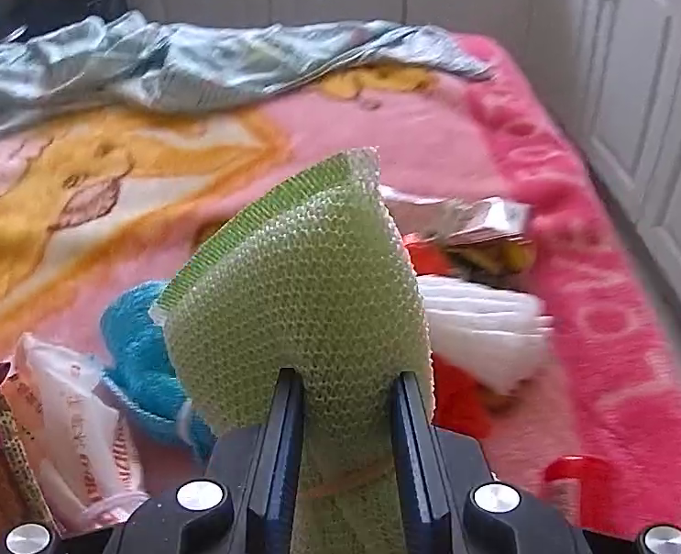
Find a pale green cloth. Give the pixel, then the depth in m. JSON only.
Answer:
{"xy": [133, 70], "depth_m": 0.580}

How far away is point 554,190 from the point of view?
40.5 cm

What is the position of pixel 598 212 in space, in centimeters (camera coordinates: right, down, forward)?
(19.6, -4.8, 39.4)

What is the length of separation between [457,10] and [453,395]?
1.637 metres

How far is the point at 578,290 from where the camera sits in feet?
1.099

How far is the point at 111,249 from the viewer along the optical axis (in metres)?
0.370

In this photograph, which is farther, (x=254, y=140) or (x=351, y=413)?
(x=254, y=140)

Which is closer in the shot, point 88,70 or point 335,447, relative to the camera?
point 335,447

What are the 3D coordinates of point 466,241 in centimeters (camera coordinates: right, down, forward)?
(7.6, -2.1, 33.2)

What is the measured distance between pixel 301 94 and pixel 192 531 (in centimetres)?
53.6

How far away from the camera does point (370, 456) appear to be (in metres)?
0.114

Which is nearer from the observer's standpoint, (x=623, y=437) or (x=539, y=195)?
(x=623, y=437)

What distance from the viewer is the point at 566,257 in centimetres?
35.6

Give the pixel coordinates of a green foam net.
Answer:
(302, 281)

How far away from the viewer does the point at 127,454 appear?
0.225 meters

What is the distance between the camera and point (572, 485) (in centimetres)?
21.1

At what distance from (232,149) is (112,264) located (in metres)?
0.167

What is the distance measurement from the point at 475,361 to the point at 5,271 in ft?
1.071

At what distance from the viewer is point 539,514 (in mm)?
76
